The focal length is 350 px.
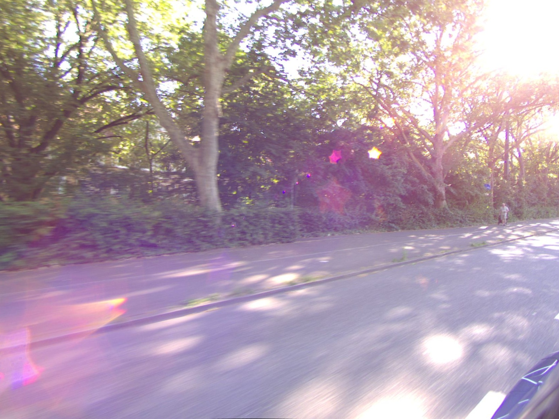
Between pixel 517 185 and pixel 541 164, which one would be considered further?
pixel 541 164

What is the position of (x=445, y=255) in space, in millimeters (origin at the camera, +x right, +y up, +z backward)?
(5215, -1393, -11385)

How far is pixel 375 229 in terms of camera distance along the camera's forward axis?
19.5 m

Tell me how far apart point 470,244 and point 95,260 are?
513 inches

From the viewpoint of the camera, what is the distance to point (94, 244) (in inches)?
324

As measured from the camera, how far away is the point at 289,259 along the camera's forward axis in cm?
902

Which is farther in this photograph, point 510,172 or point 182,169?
point 510,172

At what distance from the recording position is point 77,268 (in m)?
7.15

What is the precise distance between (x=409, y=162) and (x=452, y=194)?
545cm

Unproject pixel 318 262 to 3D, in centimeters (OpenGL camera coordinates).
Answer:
(96, -128, -888)

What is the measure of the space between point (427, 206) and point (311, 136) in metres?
8.44

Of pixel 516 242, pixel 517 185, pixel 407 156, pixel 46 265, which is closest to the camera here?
pixel 46 265

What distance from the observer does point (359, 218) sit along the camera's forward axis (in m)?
19.4

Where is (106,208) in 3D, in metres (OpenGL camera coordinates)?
(-4.36, 0.02, -8.44)

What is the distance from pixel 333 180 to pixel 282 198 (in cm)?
300

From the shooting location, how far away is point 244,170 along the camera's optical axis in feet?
43.8

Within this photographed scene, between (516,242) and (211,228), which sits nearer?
(211,228)

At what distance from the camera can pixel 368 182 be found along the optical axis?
1939cm

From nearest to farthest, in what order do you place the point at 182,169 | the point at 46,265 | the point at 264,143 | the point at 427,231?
1. the point at 46,265
2. the point at 182,169
3. the point at 264,143
4. the point at 427,231

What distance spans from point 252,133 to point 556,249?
12.4m

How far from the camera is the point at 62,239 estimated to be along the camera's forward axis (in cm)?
756

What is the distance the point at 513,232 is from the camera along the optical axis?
794 inches

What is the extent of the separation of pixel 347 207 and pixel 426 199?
892 cm
